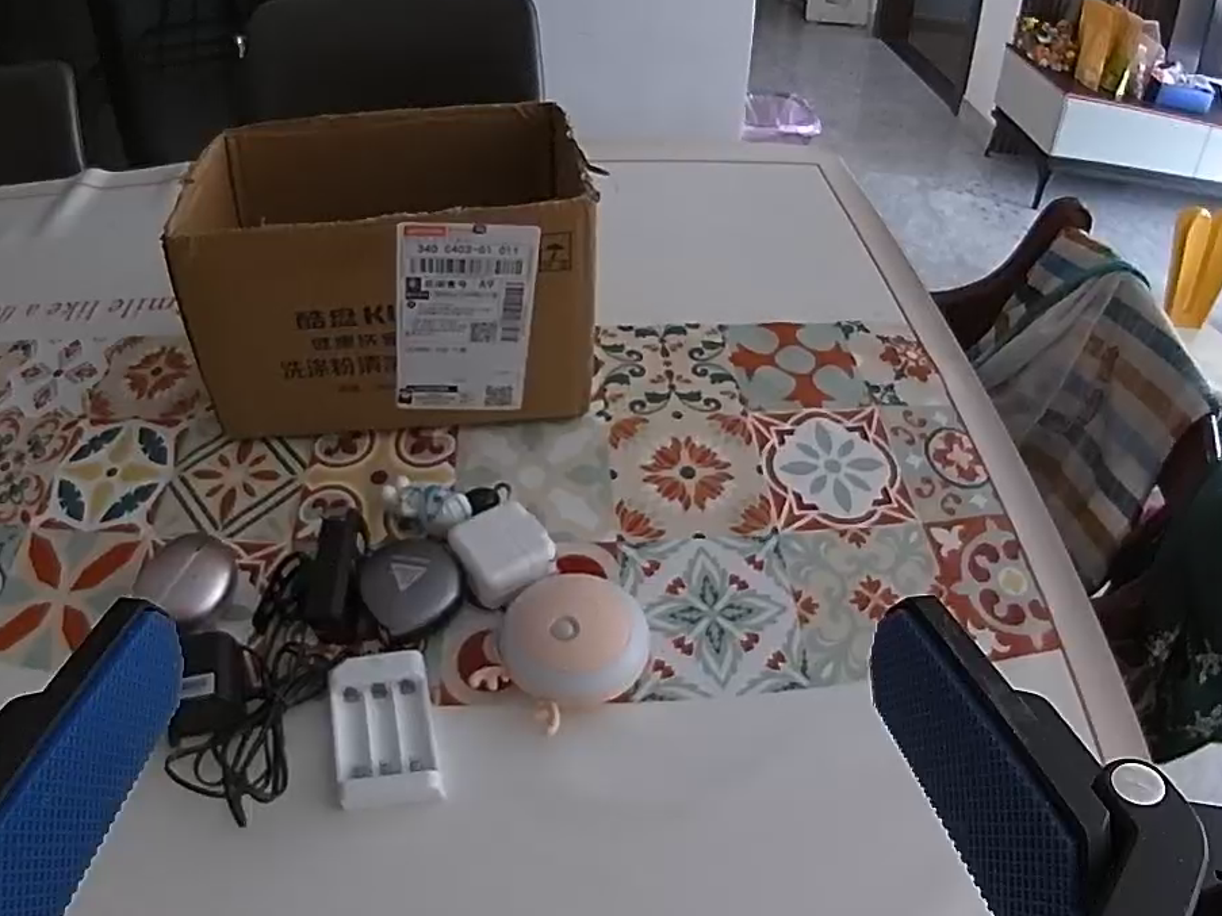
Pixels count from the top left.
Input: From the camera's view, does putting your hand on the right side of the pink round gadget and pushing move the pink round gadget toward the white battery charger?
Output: yes
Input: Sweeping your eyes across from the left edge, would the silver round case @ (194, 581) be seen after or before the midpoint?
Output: before
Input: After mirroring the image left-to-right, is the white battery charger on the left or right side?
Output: right
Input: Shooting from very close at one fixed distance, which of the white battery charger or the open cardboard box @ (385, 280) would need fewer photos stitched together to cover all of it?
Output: the white battery charger
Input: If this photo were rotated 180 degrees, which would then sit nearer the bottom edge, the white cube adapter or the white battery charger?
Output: the white cube adapter
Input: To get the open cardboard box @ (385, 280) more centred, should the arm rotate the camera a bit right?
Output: no
